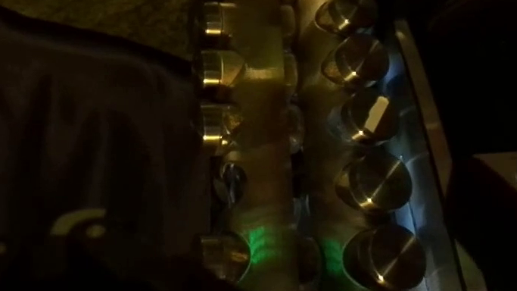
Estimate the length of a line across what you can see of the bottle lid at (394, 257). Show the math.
Actual size ≈ 5.2 cm
Edges: (348, 273), (422, 248)
Size in the image = sqrt((422 - 348)^2 + (273 - 248)^2) = 78 px
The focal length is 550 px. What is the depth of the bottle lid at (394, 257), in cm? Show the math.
Depth = focal length * actual size / size in the image = 550 * 5.2 / 78 = 36.7 cm
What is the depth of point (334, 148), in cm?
44.0
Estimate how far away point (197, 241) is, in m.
0.395
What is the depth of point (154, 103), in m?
0.663
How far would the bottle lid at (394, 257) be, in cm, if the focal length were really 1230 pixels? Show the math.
Depth = focal length * actual size / size in the image = 1230 * 5.2 / 78 = 82.0 cm
